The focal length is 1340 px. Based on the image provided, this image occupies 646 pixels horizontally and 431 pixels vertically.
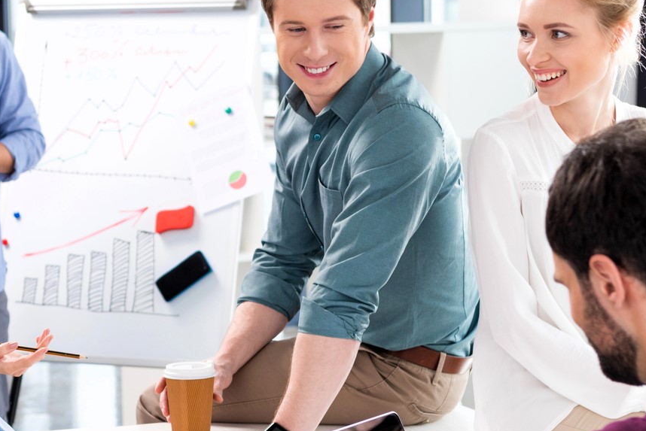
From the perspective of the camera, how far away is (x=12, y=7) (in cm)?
767

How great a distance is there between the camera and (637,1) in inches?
85.7

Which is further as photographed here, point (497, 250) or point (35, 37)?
point (35, 37)

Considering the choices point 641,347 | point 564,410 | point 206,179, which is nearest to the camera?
point 641,347

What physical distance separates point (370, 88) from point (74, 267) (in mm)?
1873

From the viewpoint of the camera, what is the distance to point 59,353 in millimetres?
3829

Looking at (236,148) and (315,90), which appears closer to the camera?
(315,90)

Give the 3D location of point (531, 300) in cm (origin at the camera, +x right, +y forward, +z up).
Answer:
(30, 199, -12)

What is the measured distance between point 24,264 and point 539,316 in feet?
7.58

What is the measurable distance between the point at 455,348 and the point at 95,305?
1.77 meters

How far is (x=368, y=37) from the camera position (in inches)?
89.2

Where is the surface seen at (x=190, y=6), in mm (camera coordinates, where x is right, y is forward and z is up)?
(-401, 4054, 637)

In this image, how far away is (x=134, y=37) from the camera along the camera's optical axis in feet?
13.4

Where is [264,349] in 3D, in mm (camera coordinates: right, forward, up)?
(-102, 2348, -235)

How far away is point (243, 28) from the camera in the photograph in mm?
3966

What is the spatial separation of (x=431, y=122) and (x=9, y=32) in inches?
236

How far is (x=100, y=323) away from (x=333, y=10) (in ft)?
6.10

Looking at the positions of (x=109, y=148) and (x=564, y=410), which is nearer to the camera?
(x=564, y=410)

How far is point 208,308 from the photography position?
145 inches

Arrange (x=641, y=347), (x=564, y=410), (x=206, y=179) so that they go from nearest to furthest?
(x=641, y=347) → (x=564, y=410) → (x=206, y=179)

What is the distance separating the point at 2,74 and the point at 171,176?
0.56 m

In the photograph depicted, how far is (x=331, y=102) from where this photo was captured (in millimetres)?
2248

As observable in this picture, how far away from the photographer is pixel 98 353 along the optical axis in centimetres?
379
